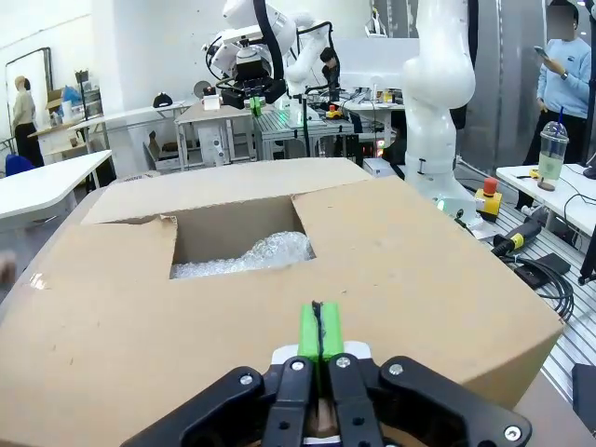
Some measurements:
measured depth of point x=127, y=166:
345.1 centimeters
point x=375, y=213 distance to camera:
28.5 centimeters
point x=535, y=354 → point x=184, y=183 length:
38.5 centimeters
closer to viewer point x=44, y=88 vs point x=416, y=128:
Point x=416, y=128
point x=443, y=315 depth:
17.0 centimeters
